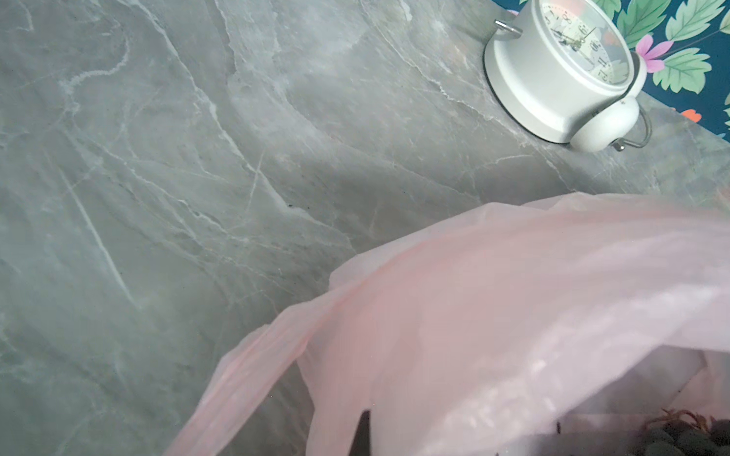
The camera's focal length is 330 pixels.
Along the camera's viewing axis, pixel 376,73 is 9.4 in out.
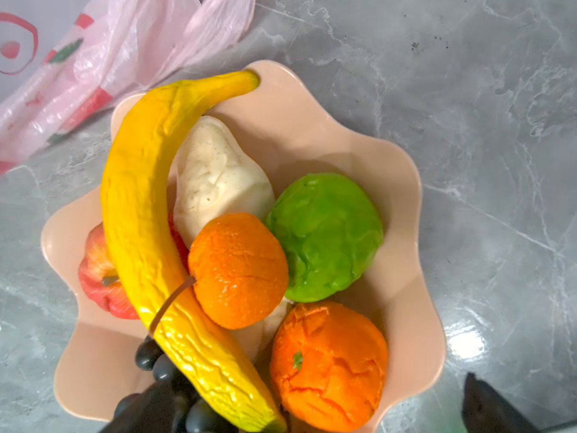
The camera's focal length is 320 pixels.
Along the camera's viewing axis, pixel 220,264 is 6.0 in out.
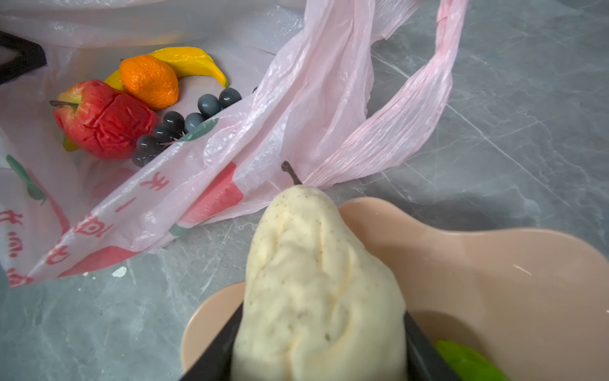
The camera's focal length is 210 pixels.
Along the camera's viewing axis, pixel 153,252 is 7.6 in out.
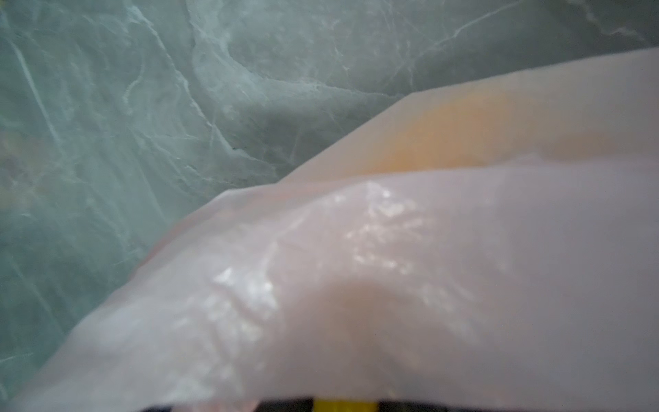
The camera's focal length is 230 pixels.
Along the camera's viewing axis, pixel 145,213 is 7.2 in out.
